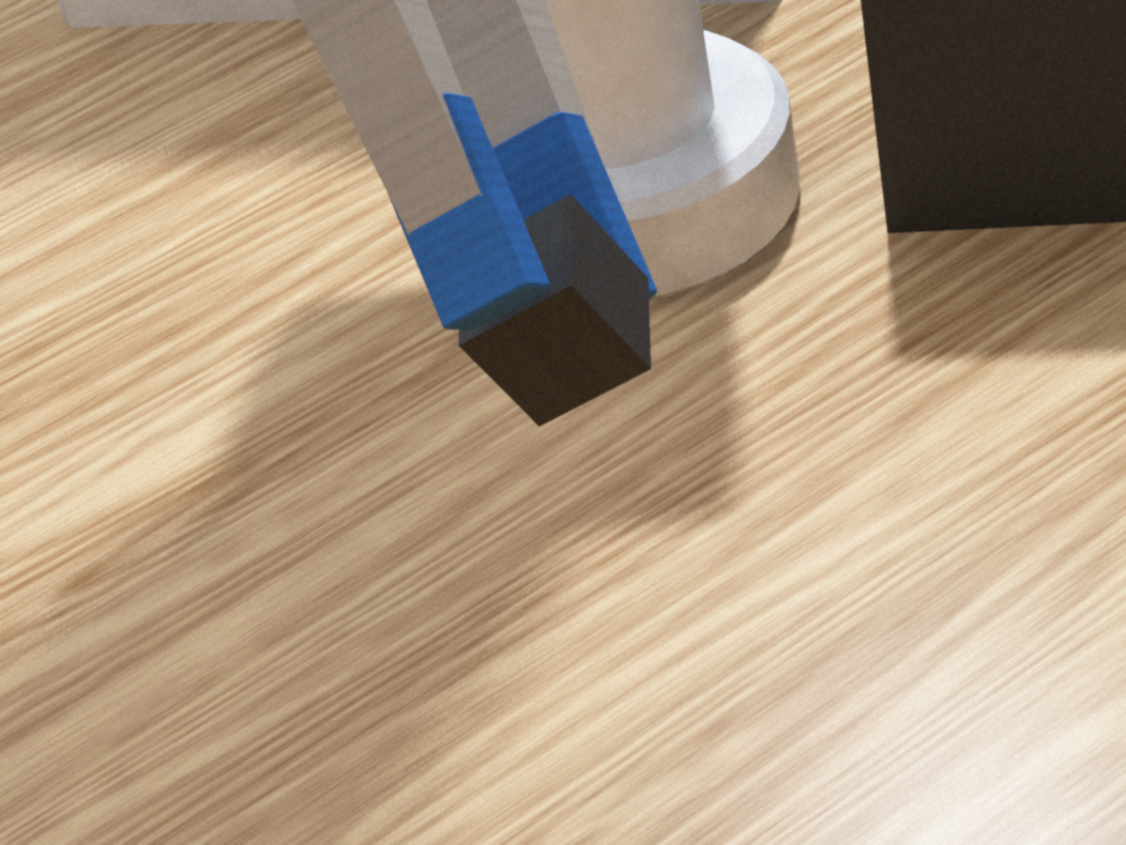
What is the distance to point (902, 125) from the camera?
0.946 metres

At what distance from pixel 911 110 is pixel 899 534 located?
0.140m

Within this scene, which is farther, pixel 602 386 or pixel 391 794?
pixel 391 794

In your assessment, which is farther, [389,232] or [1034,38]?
[389,232]

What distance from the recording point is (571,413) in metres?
0.926

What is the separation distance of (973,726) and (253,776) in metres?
0.177

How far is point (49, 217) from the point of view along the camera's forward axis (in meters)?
1.045

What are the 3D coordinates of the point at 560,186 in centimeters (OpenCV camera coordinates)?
(0.0, -4.0, 57.4)

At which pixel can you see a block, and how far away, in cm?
(569, 320), 54.3 cm

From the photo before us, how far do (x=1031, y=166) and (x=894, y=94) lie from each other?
45mm

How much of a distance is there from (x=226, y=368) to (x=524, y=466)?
0.349ft

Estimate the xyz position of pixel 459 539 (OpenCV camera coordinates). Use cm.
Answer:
(-2.7, 3.1, 89.1)

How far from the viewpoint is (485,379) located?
3.099ft

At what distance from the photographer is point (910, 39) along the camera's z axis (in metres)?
0.928

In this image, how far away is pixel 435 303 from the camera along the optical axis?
537 mm

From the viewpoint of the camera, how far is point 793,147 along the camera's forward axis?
97.7cm

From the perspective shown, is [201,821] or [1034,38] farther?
[1034,38]

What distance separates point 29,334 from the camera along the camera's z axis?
996 mm
